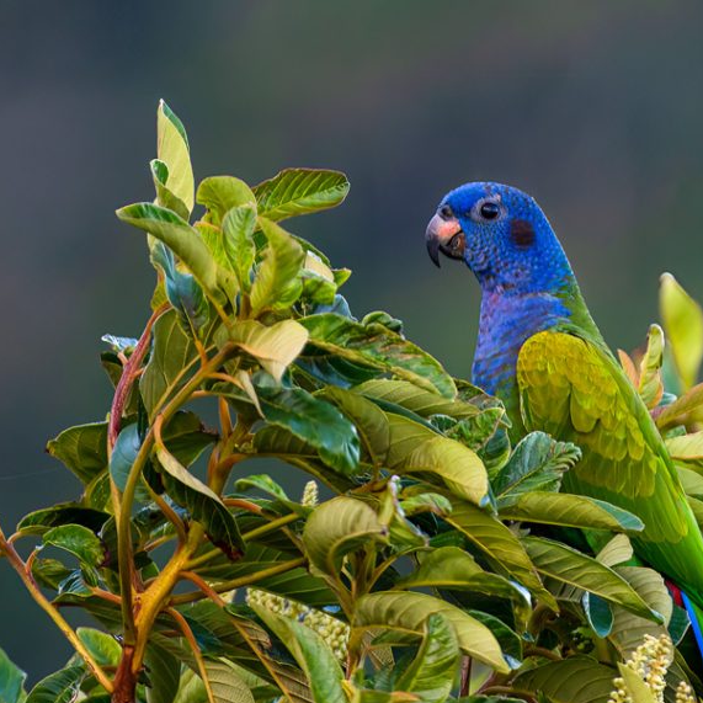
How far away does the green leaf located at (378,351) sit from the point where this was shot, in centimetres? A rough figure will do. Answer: 75 cm
